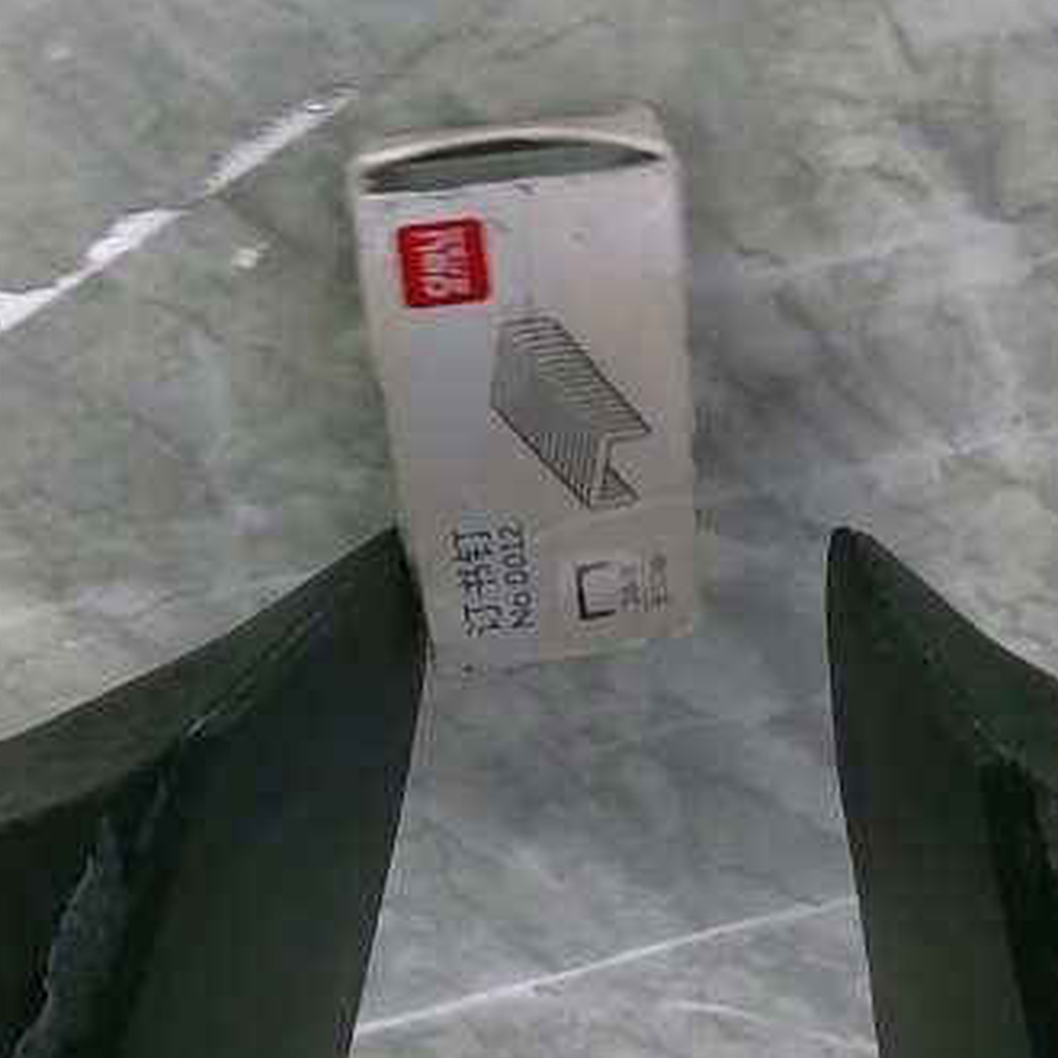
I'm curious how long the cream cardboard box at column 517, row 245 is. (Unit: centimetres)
6 centimetres
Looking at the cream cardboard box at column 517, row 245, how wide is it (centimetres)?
3 centimetres
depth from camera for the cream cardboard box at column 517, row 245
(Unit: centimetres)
12 centimetres
